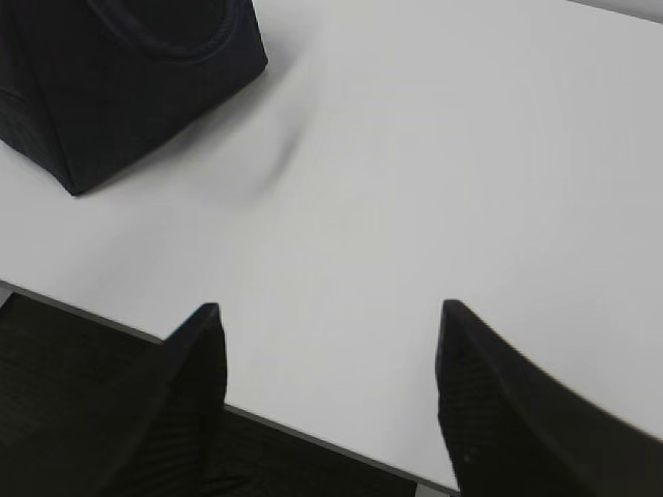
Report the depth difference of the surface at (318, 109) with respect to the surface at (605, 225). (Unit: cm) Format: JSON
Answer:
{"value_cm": 6}
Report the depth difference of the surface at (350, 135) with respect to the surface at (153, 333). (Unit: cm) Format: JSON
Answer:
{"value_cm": 12}
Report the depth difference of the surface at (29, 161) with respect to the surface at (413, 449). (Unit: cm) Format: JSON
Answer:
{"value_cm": 11}
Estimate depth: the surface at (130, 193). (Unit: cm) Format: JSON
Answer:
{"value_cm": 41}
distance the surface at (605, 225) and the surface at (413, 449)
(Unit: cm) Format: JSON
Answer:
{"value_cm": 25}
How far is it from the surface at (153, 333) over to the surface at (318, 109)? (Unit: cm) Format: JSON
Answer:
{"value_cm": 26}
